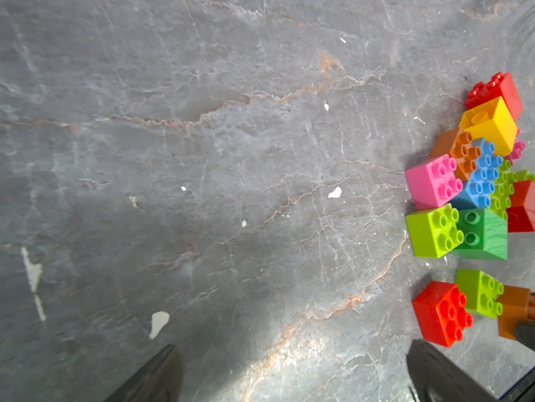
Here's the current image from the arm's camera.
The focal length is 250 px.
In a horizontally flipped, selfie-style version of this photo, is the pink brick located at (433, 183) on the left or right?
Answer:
left
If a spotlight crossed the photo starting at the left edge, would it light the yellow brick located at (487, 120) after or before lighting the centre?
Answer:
after
